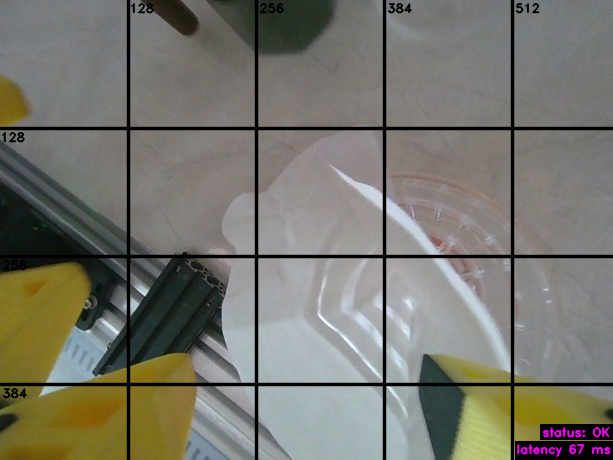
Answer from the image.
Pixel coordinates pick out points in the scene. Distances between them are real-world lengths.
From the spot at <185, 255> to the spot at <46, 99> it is 22.1 centimetres.
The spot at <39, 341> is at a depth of 10.2 centimetres.
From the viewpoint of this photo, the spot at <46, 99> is 37.7 centimetres away.
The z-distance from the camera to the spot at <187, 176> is 34.0 centimetres.
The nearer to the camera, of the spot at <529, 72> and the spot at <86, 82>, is the spot at <529, 72>.
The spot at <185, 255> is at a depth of 33.9 centimetres.
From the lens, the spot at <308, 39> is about 30.2 centimetres away.
